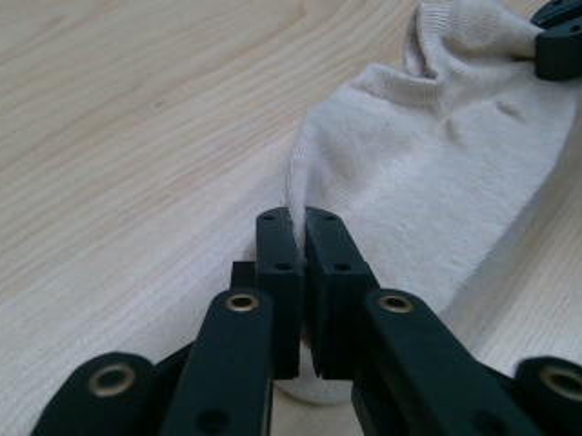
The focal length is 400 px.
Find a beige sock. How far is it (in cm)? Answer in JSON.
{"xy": [431, 140], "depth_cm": 15.0}
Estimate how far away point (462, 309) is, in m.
0.155
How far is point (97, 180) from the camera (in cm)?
18.7
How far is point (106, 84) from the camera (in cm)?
22.5
